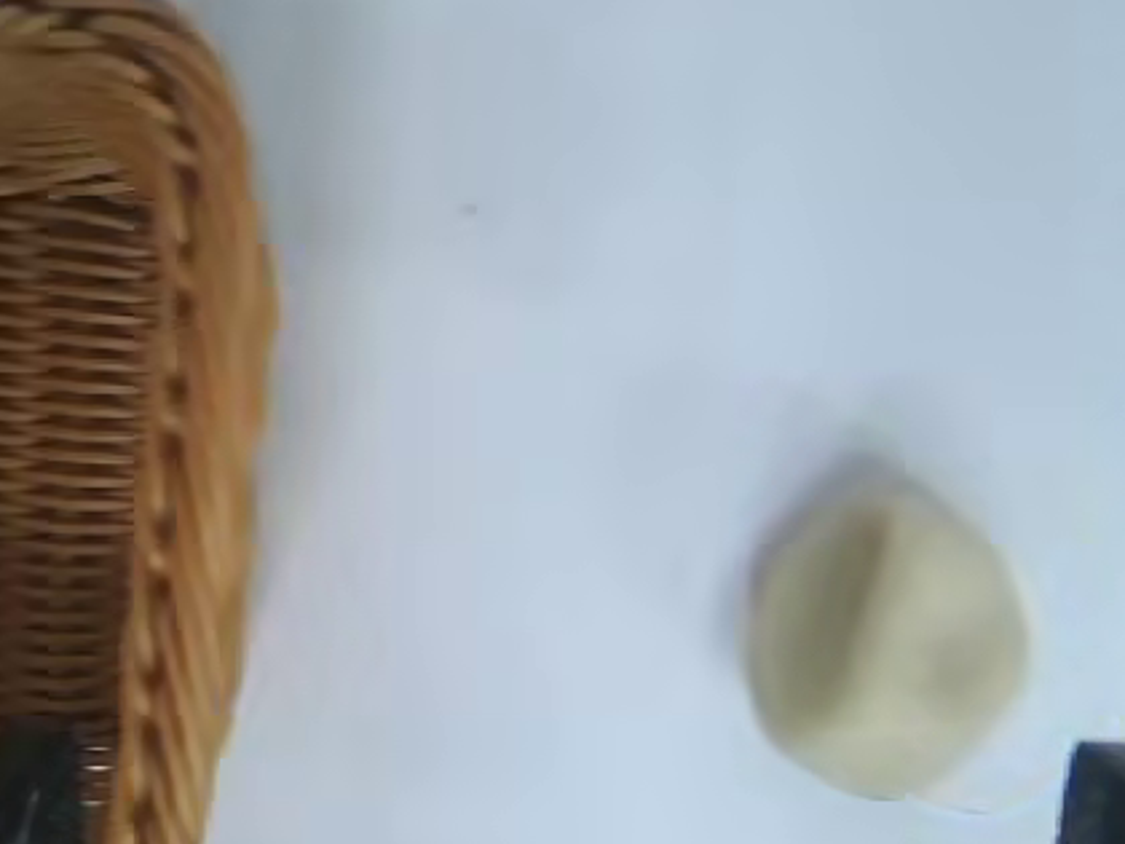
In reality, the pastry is 63 mm wide.
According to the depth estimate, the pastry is 282 mm from the camera.
